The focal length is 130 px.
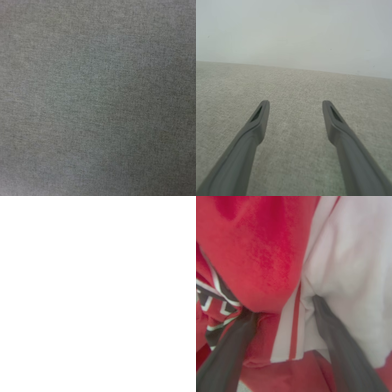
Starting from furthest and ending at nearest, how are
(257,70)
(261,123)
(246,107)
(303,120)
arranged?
1. (257,70)
2. (246,107)
3. (303,120)
4. (261,123)

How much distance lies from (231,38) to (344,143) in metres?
0.572

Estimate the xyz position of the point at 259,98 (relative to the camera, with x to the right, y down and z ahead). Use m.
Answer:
(-0.046, 0.000, 0.177)

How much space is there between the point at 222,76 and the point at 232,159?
0.219 metres

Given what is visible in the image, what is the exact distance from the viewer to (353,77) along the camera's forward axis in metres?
0.249

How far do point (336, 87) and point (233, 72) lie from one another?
0.203 m

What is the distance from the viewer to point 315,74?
0.262 metres

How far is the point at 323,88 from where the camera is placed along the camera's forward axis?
0.646ft

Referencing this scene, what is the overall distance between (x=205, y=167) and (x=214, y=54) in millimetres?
610

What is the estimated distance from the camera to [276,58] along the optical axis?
1.598 feet

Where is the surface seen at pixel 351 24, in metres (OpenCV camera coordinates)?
(0.158, -0.202, 0.361)

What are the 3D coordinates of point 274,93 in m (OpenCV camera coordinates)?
(-0.028, -0.006, 0.185)

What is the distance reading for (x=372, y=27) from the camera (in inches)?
13.71

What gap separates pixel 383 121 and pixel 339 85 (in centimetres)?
8.8

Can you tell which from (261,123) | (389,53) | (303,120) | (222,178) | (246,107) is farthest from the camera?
(389,53)

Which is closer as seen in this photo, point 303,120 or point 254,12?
point 303,120

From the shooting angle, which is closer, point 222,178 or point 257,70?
point 222,178

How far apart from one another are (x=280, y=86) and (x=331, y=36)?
0.924 ft

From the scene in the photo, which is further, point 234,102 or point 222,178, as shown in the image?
point 234,102

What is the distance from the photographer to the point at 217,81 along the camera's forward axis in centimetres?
22.3

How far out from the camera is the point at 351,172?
0.061 meters

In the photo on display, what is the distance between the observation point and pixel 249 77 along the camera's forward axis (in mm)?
242

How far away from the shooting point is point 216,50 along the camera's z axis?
560mm
